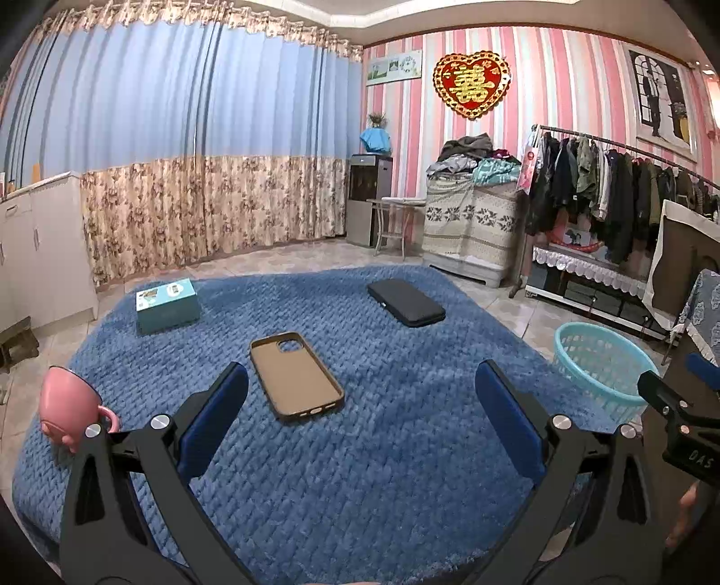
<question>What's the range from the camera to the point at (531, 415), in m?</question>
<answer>0.07</answer>
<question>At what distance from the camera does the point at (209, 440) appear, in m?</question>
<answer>0.07</answer>
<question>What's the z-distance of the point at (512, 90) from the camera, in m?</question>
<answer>1.79</answer>
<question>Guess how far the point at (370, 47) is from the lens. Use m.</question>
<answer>2.57</answer>
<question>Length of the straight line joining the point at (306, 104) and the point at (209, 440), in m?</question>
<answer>3.10</answer>
